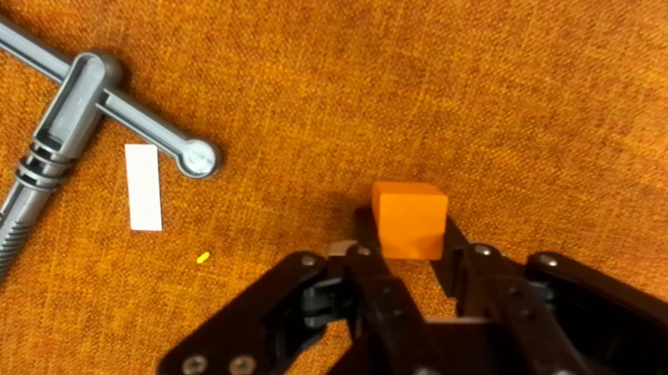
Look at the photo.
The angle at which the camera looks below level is 81 deg.
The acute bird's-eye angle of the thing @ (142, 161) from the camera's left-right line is 90 deg.
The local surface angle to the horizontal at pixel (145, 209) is 1 deg.
